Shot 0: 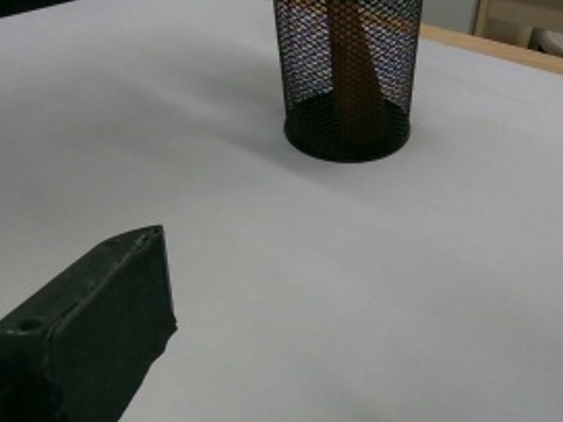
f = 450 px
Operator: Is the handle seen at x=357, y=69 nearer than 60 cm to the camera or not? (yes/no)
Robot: yes
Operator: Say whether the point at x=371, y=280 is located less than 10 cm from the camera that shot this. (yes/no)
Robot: no
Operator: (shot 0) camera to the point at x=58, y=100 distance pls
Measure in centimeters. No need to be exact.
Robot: I'd estimate 36 cm.
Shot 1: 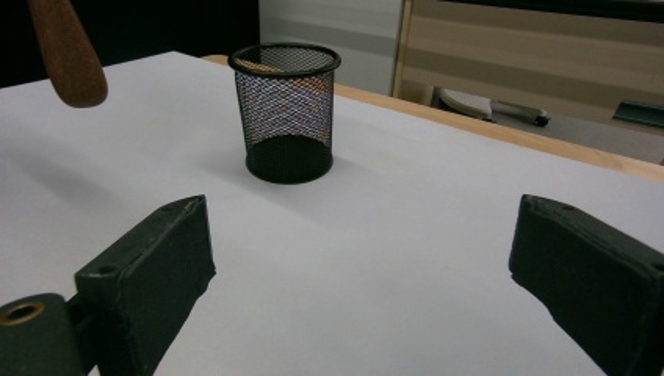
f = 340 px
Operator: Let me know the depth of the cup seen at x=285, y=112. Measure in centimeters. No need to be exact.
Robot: 26 cm.
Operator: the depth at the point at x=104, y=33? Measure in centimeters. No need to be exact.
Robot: Its depth is about 102 cm.
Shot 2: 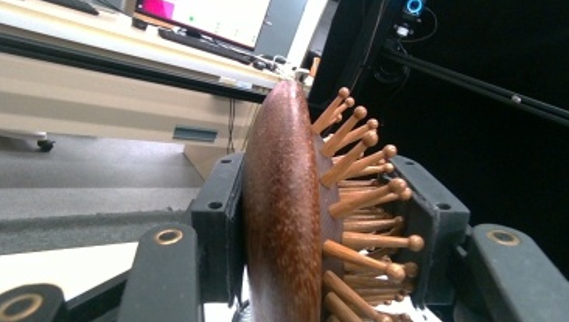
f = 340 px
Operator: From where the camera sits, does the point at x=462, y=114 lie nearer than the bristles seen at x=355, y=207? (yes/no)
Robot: no
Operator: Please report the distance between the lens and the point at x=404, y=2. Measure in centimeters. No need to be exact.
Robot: Roughly 134 cm from the viewpoint.
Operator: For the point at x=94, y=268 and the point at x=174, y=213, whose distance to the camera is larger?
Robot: The point at x=174, y=213 is more distant.
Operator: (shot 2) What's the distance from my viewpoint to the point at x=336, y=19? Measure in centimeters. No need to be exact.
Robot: 133 cm.
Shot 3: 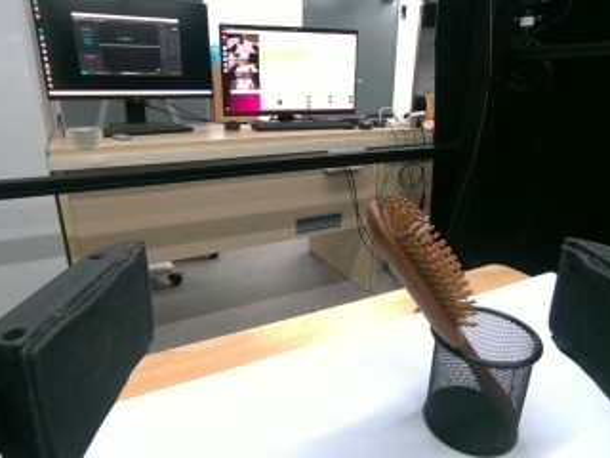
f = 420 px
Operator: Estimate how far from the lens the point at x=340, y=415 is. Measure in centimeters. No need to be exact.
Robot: About 40 cm.
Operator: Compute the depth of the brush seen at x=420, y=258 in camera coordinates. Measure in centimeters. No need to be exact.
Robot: Looks like 30 cm.
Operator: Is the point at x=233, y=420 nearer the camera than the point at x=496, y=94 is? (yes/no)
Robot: yes
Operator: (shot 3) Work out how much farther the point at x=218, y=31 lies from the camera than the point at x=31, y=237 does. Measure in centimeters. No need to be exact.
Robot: 40 cm, approximately.
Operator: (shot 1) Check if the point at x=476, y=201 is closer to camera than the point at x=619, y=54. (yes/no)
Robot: yes
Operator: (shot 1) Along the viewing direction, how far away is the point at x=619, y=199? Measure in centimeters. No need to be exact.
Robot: It's roughly 30 cm from the lens.
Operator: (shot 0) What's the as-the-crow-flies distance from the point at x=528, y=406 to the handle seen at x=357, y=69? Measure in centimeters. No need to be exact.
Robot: Roughly 17 cm.
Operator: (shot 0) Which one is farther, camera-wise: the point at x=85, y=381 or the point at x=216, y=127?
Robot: The point at x=216, y=127, by depth.
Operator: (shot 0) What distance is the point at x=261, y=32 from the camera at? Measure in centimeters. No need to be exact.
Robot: I'd say 45 cm.
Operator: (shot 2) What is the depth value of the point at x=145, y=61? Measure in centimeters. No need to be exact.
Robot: The camera is 123 cm from the point at x=145, y=61.
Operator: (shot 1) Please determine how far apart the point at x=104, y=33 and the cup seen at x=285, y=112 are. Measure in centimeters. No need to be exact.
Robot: Close to 108 cm.
